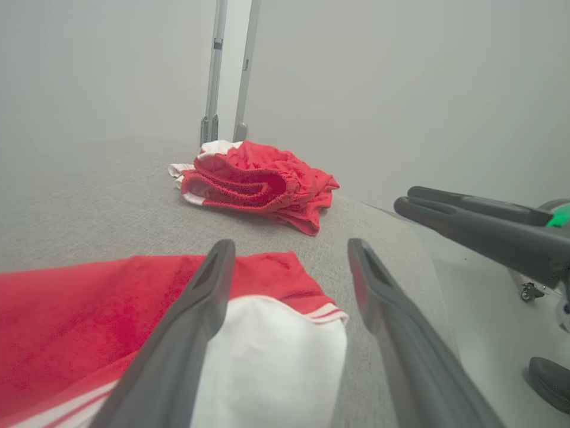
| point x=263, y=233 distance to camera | 29.8 centimeters |
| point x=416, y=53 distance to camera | 89.2 centimeters |
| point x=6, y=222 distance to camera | 22.7 centimeters |
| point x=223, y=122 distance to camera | 117.1 centimeters |
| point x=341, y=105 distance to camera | 99.3 centimeters |
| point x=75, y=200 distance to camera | 27.9 centimeters |
